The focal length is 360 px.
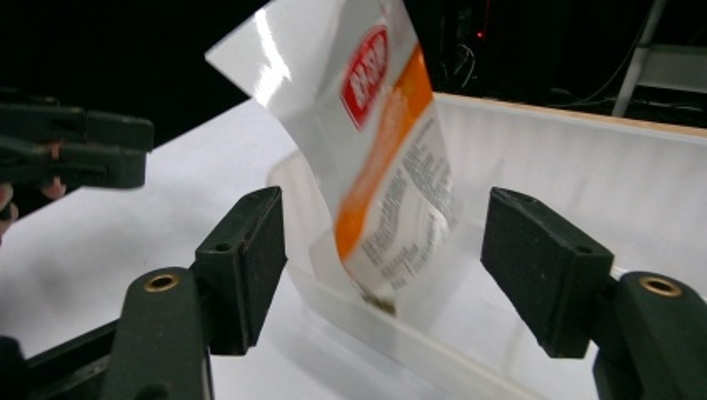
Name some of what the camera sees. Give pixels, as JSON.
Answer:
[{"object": "packet", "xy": [379, 159]}, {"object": "clear tray", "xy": [586, 167]}]

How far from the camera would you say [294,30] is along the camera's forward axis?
0.434 ft

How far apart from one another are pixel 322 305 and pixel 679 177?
196 millimetres

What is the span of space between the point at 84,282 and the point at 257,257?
0.922ft

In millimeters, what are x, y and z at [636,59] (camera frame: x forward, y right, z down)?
(1276, 1005, -499)

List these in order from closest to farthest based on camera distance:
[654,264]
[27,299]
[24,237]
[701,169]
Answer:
[701,169], [654,264], [27,299], [24,237]

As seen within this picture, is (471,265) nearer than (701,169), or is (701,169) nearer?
(701,169)

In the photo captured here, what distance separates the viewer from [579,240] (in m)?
0.073

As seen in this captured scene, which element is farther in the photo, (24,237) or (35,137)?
(24,237)

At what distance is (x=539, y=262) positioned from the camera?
0.078 meters

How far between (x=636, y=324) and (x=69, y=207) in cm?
45.5

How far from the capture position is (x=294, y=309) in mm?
235

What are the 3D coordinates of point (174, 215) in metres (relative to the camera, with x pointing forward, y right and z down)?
(0.334, -0.165, 0.015)

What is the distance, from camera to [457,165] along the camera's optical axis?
0.838 ft

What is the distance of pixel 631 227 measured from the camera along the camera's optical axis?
0.201m

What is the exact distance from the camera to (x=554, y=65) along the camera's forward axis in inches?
57.11

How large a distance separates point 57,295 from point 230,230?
0.285 m

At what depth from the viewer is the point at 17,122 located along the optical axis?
0.700ft
